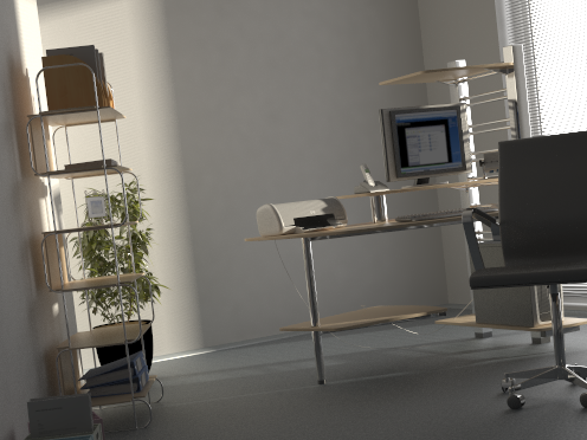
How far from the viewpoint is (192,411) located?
471 cm

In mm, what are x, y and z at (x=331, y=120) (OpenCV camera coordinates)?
(259, -674, 7144)

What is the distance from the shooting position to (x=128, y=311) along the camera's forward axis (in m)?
5.82

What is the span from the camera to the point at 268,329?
6.84 m

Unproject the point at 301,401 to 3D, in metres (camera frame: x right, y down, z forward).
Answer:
(0.03, 0.81, 4.65)

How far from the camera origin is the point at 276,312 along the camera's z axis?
22.6 ft

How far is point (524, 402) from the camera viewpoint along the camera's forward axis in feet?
13.3

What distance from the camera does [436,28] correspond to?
7.38m

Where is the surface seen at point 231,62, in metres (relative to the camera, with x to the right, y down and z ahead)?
(-0.40, -1.01, 6.79)

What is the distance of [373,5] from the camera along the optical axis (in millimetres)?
7340

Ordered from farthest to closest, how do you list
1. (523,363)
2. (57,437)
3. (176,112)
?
(176,112)
(523,363)
(57,437)

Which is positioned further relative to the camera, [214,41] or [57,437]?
[214,41]

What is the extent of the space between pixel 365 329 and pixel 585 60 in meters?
2.16

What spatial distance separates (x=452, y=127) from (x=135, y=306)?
2.23m

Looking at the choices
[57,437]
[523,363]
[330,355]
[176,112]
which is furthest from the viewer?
[176,112]

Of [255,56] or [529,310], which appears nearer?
[529,310]

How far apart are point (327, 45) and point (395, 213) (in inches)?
49.3

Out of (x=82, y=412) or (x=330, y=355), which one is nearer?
(x=82, y=412)

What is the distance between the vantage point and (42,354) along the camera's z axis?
4.45 m

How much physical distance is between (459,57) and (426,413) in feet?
11.9

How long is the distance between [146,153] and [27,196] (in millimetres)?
1959

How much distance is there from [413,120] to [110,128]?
1944mm

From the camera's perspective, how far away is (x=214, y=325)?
6654 mm
